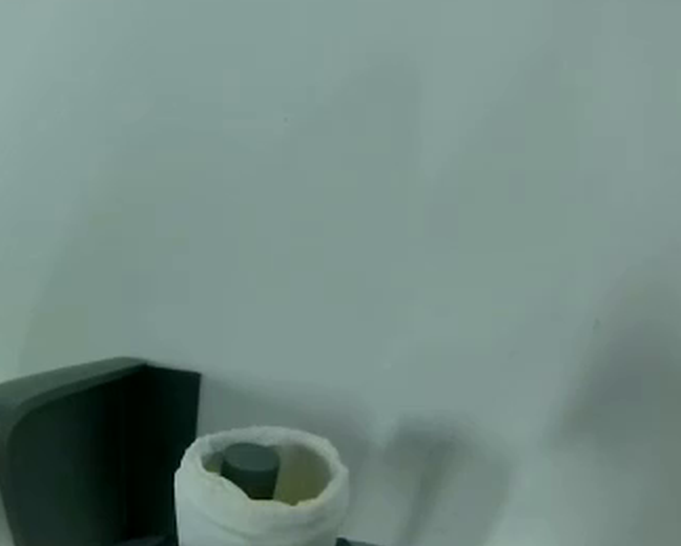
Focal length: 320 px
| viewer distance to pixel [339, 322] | 13.8 centimeters |
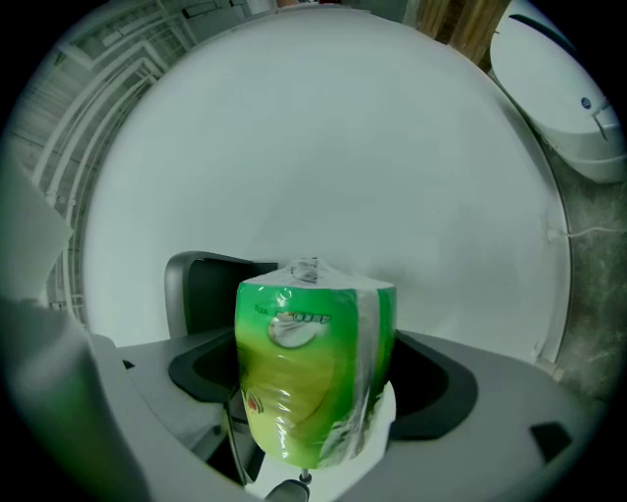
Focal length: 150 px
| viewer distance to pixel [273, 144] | 16.4 centimeters |
